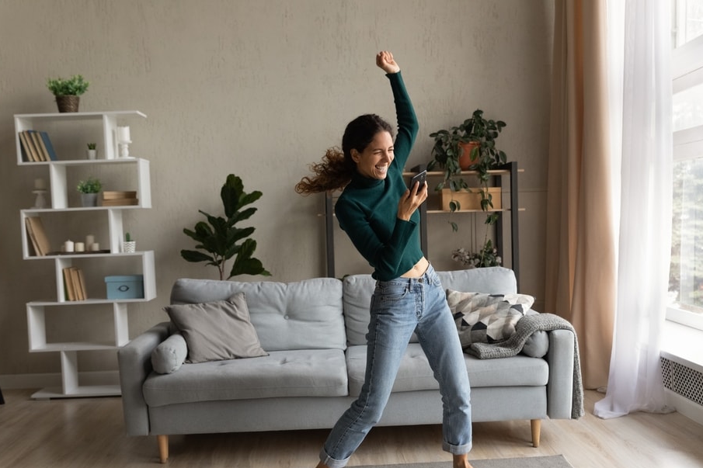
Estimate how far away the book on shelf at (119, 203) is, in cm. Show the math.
Opposite edges: (101, 202), (137, 202)
Physical size: about 23.1 cm
Size in the image = 137 - 101 = 36 px
Focal length: about 680 px
Depth = focal length * physical size / size in the image = 680 * 23.1 / 36 = 436.3 cm
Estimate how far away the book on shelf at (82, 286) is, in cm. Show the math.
Opposite edges: (79, 268), (84, 300)
Physical size: about 20.8 cm
Size in the image = sqrt((84 - 79)^2 + (300 - 268)^2) = 32 px
Depth = focal length * physical size / size in the image = 680 * 20.8 / 32 = 442.0 cm
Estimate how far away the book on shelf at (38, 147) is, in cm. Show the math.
Opposite edges: (32, 130), (48, 161)
Physical size: about 22.3 cm
Size in the image = sqrt((48 - 32)^2 + (161 - 130)^2) = 35 px
Depth = focal length * physical size / size in the image = 680 * 22.3 / 35 = 433.3 cm
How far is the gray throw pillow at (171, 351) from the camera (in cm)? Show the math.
Opposite edges: (170, 335), (170, 374)
Physical size: about 17.1 cm
Size in the image = 374 - 335 = 39 px
Depth = focal length * physical size / size in the image = 680 * 17.1 / 39 = 298.2 cm
